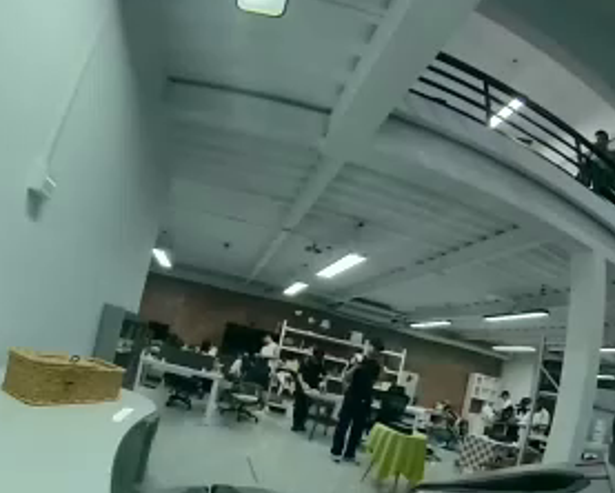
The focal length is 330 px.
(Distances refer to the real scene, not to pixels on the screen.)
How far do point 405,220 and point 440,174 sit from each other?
1205 millimetres

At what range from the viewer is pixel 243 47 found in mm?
1951

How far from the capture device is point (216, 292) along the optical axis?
508.1cm

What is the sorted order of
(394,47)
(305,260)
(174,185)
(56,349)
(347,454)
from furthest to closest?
(305,260)
(347,454)
(174,185)
(394,47)
(56,349)

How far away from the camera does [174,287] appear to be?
16.118 feet

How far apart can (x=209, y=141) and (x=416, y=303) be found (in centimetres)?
447.6

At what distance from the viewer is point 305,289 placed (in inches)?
212.32

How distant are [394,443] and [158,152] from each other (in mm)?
3753

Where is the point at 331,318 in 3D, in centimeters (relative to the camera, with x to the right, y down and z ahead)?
(42.3, 116.4, 554.6)

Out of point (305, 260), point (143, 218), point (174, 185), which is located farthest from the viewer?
point (305, 260)

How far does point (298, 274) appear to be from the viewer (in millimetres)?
5287

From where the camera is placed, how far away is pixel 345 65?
2.04 meters

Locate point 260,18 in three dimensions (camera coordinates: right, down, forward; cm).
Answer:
(-18.6, -125.5, 175.5)

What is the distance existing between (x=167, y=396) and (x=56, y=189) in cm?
462.8

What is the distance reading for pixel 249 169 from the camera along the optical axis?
329.4 centimetres

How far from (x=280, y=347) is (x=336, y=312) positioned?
109.8cm

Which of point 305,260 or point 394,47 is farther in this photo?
point 305,260

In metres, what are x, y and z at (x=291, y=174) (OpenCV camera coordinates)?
(-0.135, -0.684, 3.280)

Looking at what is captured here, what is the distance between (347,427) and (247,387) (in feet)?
5.62

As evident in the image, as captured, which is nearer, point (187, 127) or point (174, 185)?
point (187, 127)

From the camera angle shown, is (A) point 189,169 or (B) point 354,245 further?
(B) point 354,245

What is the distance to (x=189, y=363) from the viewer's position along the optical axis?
14.442 ft

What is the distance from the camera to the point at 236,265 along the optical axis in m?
5.09
